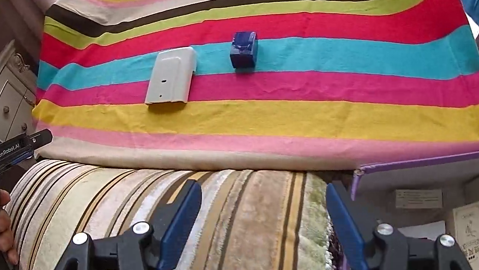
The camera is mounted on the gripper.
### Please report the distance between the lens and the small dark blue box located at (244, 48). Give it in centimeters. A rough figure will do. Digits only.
26

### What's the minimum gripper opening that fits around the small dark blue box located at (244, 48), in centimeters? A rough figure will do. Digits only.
3

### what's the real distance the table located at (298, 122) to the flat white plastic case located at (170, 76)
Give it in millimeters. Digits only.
165

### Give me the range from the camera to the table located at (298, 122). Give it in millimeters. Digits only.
224

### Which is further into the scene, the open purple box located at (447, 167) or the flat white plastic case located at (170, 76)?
flat white plastic case

